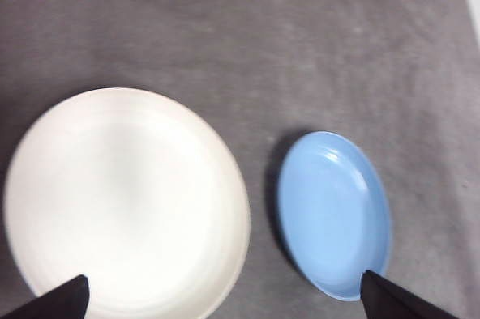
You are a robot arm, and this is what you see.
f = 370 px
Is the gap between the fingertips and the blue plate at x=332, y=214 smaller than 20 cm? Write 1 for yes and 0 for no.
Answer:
0
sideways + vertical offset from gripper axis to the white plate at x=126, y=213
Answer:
8.5 cm to the left / 5.3 cm down
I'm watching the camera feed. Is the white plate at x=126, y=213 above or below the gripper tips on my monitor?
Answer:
above
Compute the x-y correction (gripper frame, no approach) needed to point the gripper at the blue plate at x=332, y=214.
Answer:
12.9 cm to the right / 11.1 cm down
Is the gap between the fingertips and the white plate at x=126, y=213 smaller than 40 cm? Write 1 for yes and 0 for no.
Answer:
1
